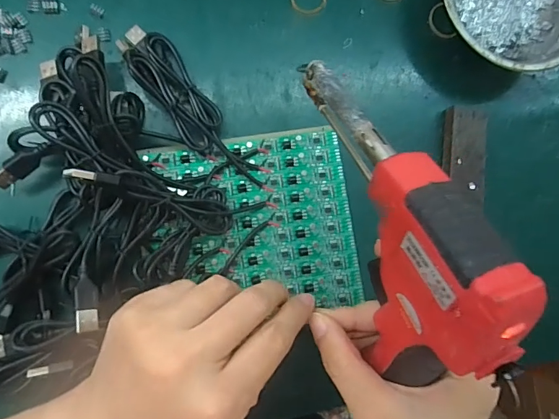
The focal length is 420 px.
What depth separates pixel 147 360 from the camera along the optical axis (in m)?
0.18

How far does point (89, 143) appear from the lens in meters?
0.26

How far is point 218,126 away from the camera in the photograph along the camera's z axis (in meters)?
0.31

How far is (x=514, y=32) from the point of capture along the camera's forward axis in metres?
0.33

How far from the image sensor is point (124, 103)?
11.83 inches

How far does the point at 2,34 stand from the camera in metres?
0.29

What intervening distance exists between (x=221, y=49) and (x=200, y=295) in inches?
7.63

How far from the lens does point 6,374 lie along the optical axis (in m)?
0.28

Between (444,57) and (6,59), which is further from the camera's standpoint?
(444,57)

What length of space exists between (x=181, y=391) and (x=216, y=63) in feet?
0.76

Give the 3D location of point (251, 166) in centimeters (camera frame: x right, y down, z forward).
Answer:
(-2.0, -3.3, 31.5)

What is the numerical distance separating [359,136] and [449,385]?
0.13m

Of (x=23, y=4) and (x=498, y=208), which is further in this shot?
(x=498, y=208)

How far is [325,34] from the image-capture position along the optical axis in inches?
12.77

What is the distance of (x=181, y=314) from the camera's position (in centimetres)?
19.9

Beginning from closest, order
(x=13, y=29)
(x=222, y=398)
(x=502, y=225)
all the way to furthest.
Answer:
(x=222, y=398) < (x=13, y=29) < (x=502, y=225)

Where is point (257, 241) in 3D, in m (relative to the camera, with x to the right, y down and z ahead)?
(-0.016, 0.023, 0.315)

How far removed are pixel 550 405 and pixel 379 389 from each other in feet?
2.85

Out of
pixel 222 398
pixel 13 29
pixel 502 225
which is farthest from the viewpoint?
pixel 502 225

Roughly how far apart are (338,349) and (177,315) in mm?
84

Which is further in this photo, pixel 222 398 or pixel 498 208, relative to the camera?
pixel 498 208

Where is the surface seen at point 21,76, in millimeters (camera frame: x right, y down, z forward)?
(-181, -94, 299)

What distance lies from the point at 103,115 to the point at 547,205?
347 mm
